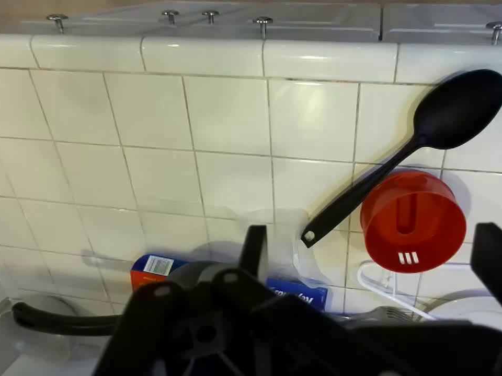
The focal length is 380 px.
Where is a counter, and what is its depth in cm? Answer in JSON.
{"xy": [235, 115], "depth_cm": 50.1}
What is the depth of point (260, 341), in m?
0.095
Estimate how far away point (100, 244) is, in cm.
67.3
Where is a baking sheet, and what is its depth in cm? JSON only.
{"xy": [285, 256], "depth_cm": 60.6}
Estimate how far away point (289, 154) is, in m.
0.514
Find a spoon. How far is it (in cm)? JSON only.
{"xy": [434, 125], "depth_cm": 43.9}
